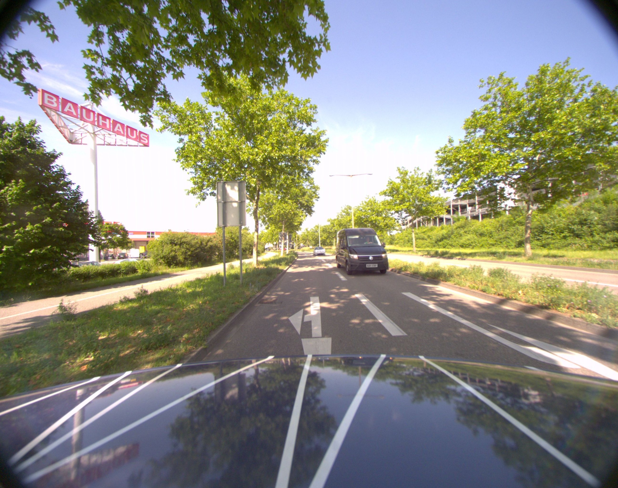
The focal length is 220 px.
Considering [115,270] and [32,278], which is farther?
[115,270]

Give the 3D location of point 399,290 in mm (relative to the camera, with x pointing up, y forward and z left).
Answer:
(-1573, 7825, -3211)

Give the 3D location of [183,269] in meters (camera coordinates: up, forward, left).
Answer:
(-1.79, 16.76, 9.77)

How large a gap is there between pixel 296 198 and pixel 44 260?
22.9m

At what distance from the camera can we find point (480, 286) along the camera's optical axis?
21.7 feet

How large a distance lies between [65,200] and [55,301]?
4.14m

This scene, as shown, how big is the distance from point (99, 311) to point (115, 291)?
373cm

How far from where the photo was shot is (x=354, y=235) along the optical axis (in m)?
13.2

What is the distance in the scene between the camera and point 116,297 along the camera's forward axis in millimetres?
7971

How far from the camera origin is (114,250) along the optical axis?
2795 inches

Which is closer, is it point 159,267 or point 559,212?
point 159,267

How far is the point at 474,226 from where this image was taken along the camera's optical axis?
38961 millimetres

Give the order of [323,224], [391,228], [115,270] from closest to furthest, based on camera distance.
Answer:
[115,270] < [391,228] < [323,224]

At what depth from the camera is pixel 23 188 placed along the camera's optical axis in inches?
284

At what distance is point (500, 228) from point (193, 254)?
135 feet

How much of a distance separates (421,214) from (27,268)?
106ft

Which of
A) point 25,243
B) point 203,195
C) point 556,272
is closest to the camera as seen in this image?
point 25,243

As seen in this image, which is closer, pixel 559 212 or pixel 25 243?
pixel 25 243

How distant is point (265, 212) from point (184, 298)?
22051mm

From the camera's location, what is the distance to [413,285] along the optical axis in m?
8.61

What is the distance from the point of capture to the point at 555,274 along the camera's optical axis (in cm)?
997

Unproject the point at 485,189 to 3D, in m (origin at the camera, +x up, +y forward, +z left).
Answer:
(4.70, 18.02, -14.54)

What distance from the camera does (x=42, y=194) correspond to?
8.37 meters
